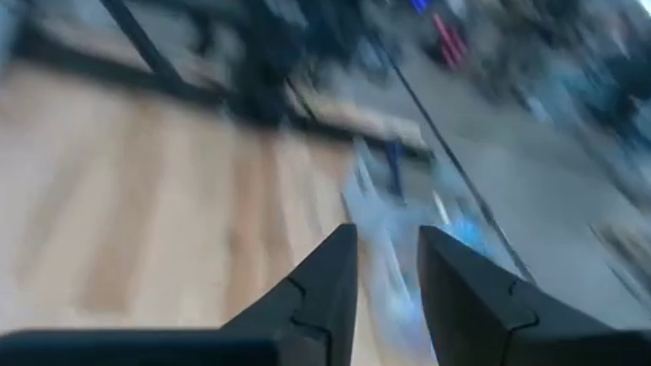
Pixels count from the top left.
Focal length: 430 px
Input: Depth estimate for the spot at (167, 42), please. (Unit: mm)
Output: 885 millimeters.
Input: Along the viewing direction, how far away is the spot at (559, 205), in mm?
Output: 2977 millimeters.
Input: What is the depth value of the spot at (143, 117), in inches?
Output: 26.4 inches.
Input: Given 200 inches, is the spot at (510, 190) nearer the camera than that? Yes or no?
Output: Yes.
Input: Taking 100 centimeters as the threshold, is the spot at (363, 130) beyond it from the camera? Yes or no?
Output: No.
